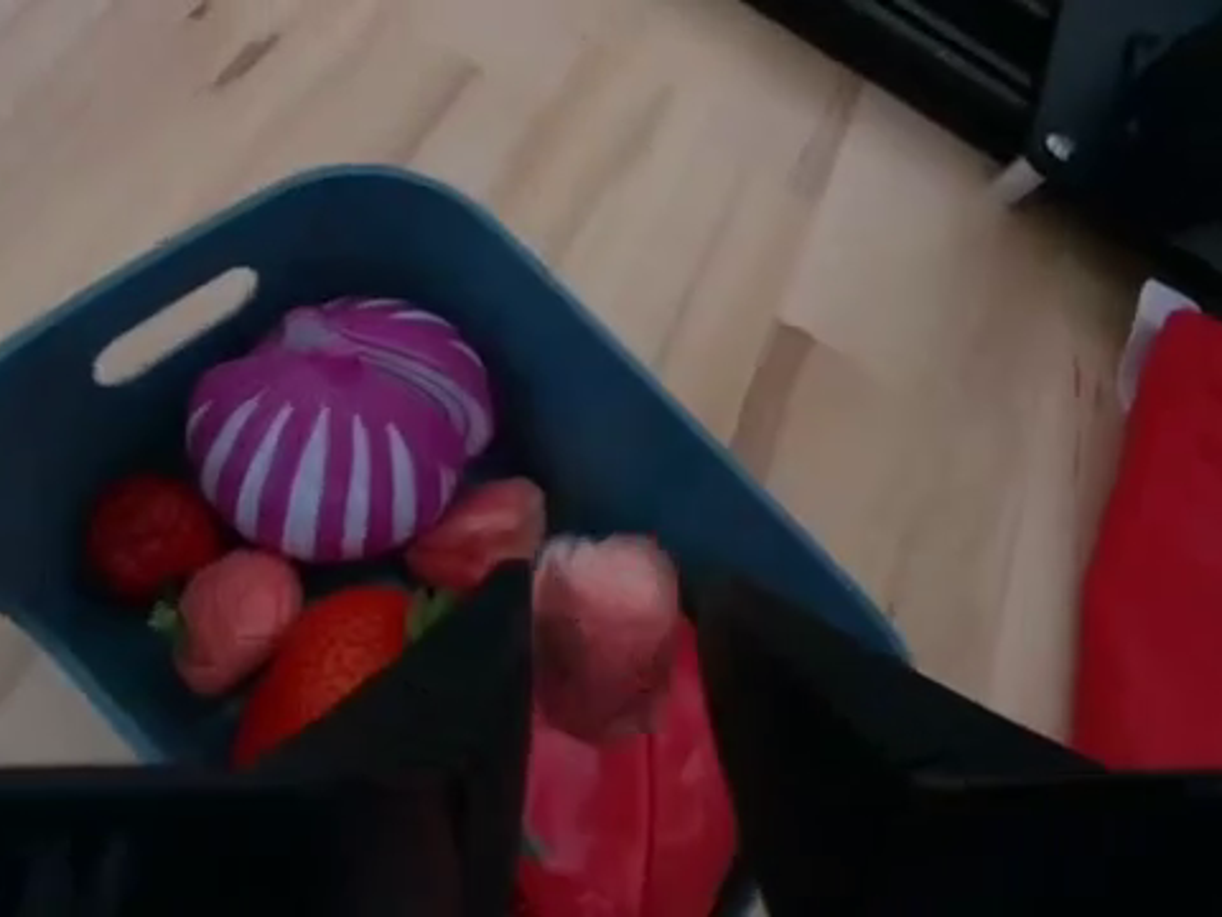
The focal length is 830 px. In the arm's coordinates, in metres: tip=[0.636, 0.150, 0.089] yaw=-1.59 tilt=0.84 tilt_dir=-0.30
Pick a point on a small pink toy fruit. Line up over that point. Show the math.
Small pink toy fruit: pixel (607, 620)
Going straight down, the gripper lands at: (616, 610)
Gap right in the picture: about -0.005 m
Gap up in the picture: about -0.004 m
Picture right, in the arm's axes = (cos(yaw), sin(yaw)) = (cos(-1.59), sin(-1.59)) = (-0.019, -1.000)
Picture up, in the arm's axes = (-sin(yaw), cos(yaw)) = (1.000, -0.019)
Move = gap right * picture right + gap up * picture up = -0.005 * (-0.019, -1.000) + (-0.004) * (1.000, -0.019) = (-0.004, 0.005) m
New position = tip + move = (0.636, 0.150) + (-0.004, 0.005) = (0.632, 0.155) m
Length of the move = sqrt((-0.004)^2 + 0.005^2) = 0.006 m
Lined up before the move (within 0.02 m)? 0.006 < 0.02, so yes
